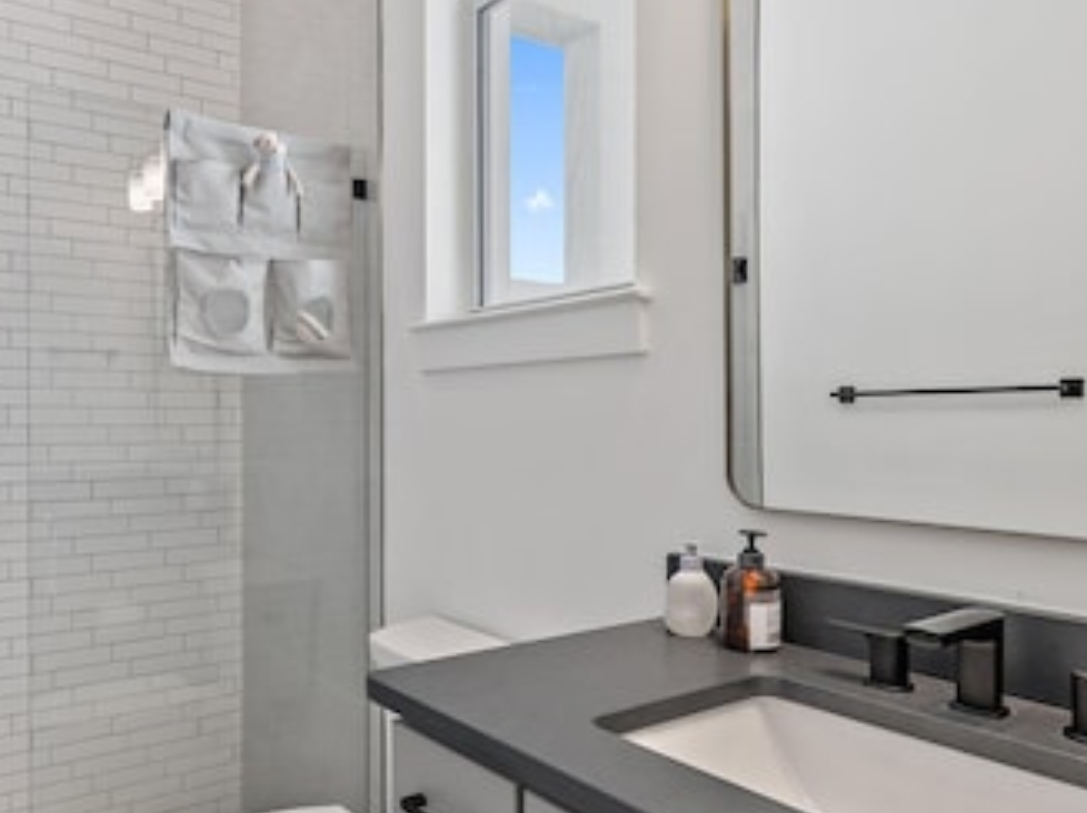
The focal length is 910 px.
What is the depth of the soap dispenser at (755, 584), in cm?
123.6
